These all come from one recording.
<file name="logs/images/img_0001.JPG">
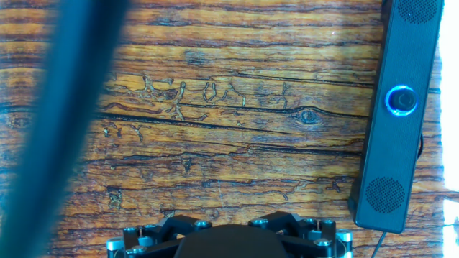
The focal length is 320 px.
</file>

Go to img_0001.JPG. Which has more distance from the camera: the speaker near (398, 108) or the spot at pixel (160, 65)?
spot at pixel (160, 65)
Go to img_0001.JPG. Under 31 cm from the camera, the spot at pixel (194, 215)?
no
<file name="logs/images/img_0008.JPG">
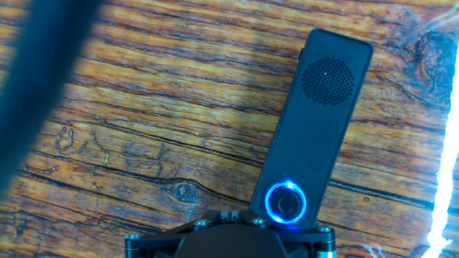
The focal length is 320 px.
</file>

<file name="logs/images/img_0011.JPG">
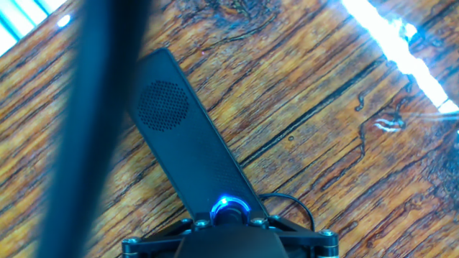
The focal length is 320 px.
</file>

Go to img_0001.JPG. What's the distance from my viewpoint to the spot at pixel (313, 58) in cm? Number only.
44.8
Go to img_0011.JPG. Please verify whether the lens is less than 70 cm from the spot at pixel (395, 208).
yes
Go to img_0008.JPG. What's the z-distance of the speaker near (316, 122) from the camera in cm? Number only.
28.9
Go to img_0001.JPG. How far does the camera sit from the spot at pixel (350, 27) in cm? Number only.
44.7
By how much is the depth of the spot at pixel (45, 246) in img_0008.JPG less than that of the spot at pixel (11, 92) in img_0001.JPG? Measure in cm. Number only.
9.9
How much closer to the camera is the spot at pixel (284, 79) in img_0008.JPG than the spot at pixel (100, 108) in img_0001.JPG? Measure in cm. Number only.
9.6
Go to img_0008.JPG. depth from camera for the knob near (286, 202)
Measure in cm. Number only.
28.5
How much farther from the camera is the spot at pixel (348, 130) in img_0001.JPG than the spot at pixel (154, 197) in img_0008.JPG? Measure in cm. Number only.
10.1
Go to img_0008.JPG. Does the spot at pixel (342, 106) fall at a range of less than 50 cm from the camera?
yes
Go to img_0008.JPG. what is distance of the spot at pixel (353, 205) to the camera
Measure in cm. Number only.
34.5
